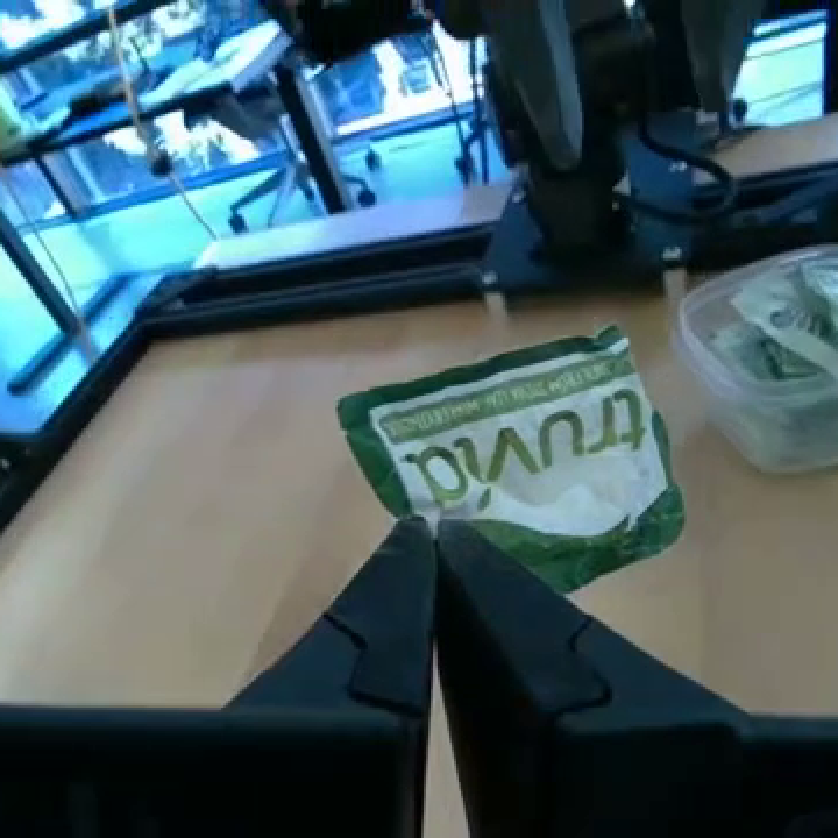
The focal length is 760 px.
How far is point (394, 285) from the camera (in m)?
0.525
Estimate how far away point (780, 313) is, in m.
0.296
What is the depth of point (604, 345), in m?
0.121
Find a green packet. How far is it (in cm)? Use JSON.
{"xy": [510, 443], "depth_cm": 11.8}
